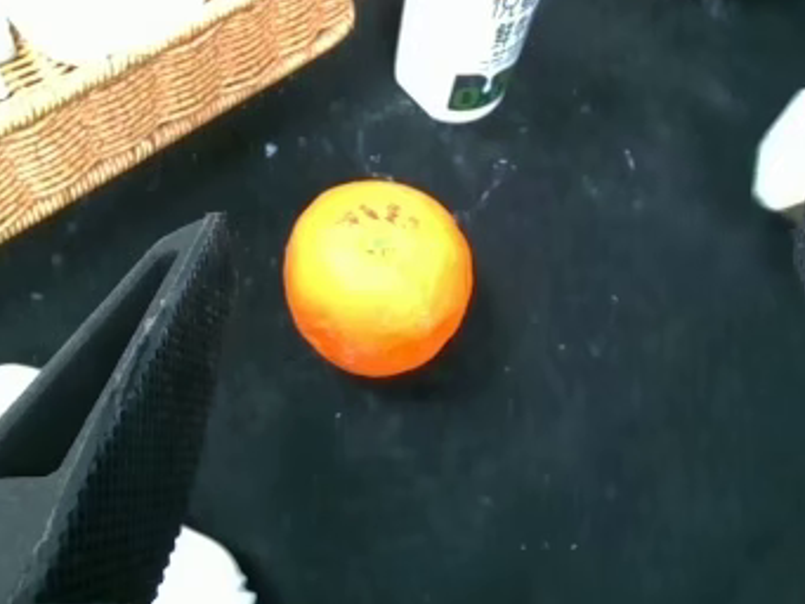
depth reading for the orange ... 26.6 cm
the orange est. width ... 6.9 cm
